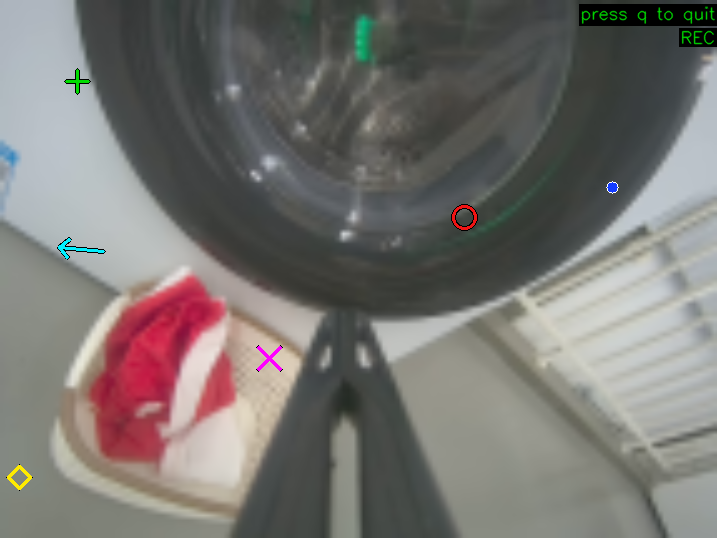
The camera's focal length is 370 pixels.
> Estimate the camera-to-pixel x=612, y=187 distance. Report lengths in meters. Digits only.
0.306
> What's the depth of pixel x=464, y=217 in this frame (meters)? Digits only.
0.359
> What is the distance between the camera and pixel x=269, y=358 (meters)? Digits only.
0.521
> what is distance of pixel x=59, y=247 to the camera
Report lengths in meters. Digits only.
0.447
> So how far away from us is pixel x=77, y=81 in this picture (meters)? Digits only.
0.313
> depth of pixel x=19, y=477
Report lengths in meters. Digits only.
0.334
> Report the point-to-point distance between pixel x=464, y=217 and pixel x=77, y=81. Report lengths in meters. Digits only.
0.390
